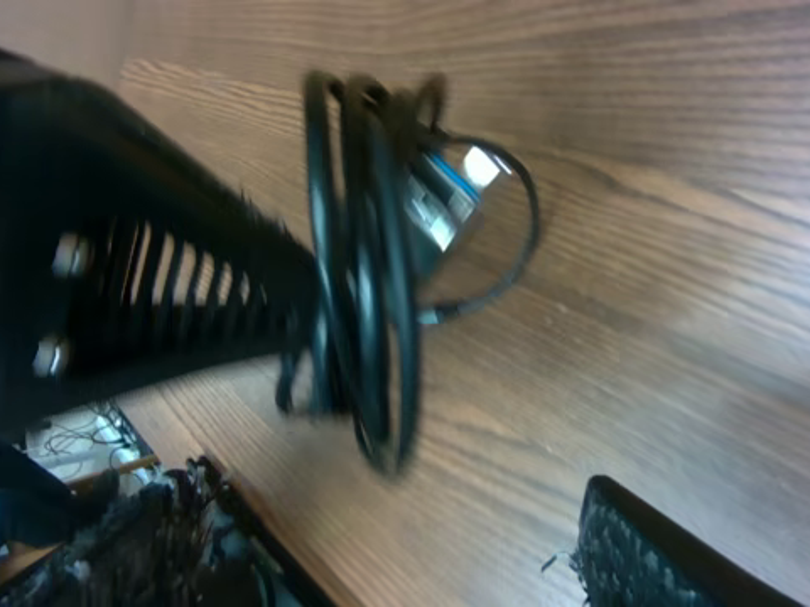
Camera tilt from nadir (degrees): 41
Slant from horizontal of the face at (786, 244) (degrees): 0
